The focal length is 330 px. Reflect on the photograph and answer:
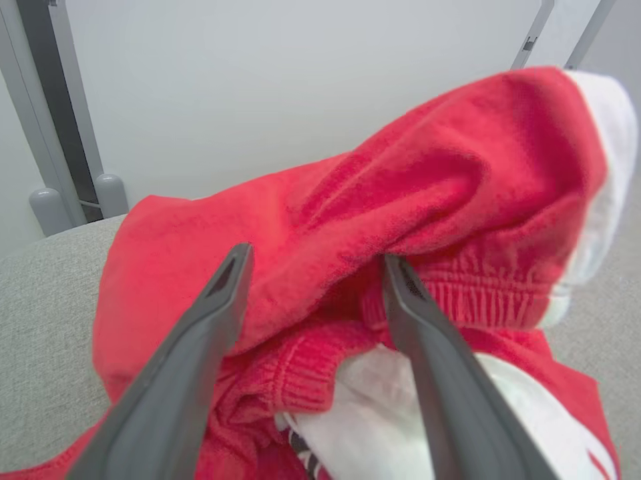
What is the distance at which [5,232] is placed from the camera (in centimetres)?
44.9

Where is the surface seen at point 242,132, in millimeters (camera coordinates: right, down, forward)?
(-141, -195, 587)

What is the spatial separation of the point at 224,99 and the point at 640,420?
0.599m

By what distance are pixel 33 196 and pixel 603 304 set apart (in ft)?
2.235

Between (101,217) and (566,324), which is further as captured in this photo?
(101,217)

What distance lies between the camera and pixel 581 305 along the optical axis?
0.264 metres

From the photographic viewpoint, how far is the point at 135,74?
0.430m

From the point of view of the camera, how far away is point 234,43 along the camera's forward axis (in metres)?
0.478

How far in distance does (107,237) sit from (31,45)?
0.283 metres

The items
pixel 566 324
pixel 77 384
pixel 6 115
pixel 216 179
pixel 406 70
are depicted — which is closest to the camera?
pixel 77 384

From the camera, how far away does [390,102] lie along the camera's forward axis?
0.755 metres

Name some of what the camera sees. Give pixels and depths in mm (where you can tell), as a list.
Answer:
- seat (6,333): 184 mm
- red clothing (400,181)

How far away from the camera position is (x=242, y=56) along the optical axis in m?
0.498

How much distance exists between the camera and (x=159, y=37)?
1.374 ft

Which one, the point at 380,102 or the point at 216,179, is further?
the point at 380,102

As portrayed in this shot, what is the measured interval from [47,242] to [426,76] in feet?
2.618

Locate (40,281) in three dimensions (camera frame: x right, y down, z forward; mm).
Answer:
(-191, 28, 216)

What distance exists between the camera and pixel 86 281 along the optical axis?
218 millimetres
